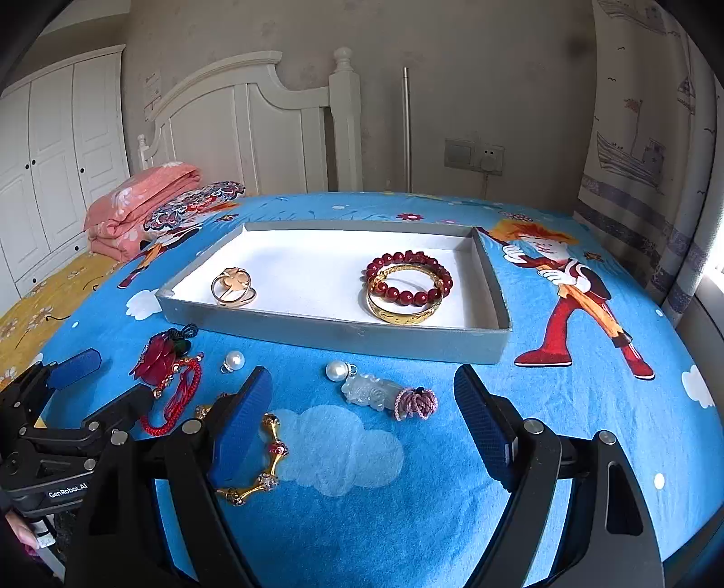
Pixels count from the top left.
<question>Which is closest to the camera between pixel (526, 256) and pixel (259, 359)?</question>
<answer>pixel (259, 359)</answer>
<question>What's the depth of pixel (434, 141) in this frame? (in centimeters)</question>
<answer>70.8</answer>
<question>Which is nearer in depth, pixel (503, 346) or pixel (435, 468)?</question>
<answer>pixel (435, 468)</answer>
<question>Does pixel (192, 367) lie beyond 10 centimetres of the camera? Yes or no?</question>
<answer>Yes.</answer>
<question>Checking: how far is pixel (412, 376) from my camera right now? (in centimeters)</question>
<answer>17.2</answer>
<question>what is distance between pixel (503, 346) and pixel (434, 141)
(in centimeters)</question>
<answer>74.7</answer>
